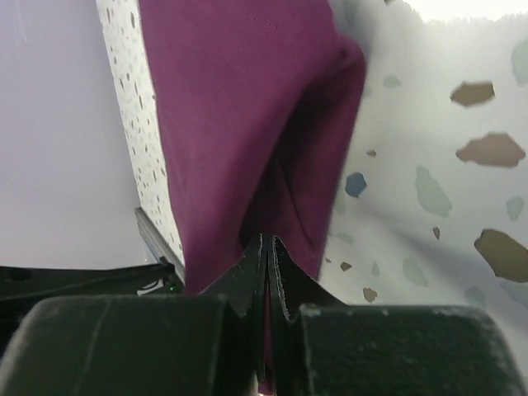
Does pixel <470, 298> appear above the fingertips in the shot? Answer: No.
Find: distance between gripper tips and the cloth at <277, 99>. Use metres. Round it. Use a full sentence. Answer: The distance from the fingertips to the cloth at <277, 99> is 0.06 m.
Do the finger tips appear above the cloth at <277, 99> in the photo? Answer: No.
